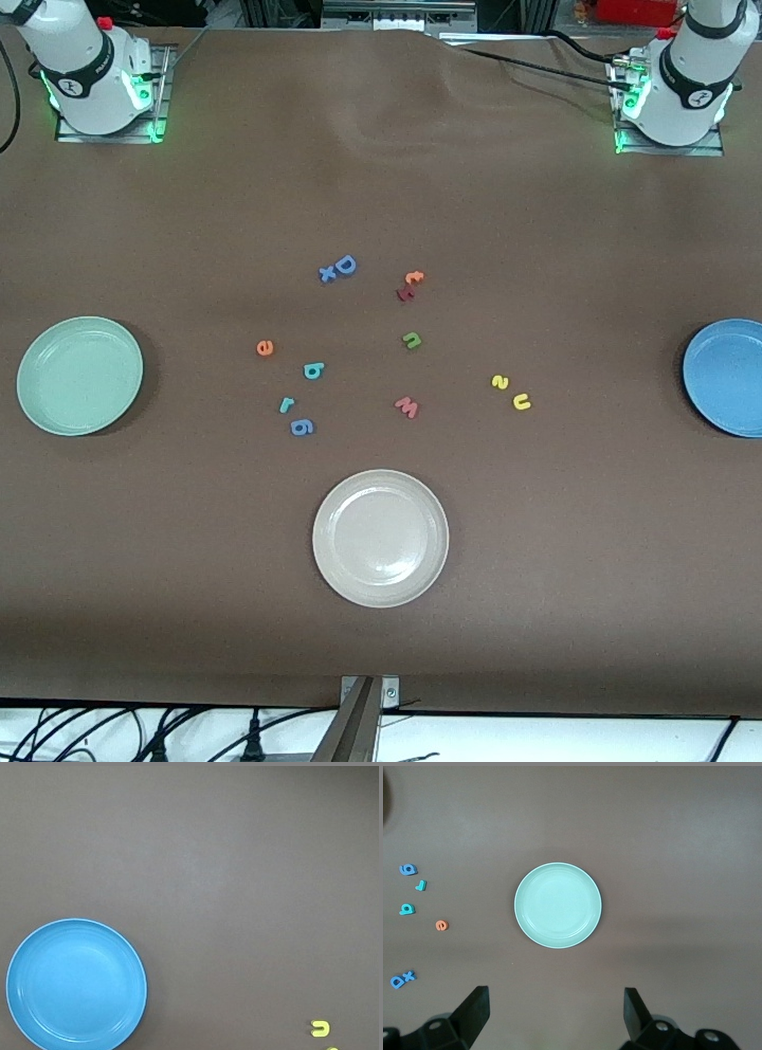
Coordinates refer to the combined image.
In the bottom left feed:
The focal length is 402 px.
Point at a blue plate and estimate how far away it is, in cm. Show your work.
Pixel: (77, 988)
Edges: (5, 989), (147, 989)
Size in pixels = 147 - 5 = 142 px
True size ≈ 20.0 cm
Distance = focal length · true size / size in pixels = 402 · 20.0 / 142 = 56.6 cm
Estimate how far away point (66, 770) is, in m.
0.559
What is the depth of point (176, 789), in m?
0.558
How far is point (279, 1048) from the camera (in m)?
0.585
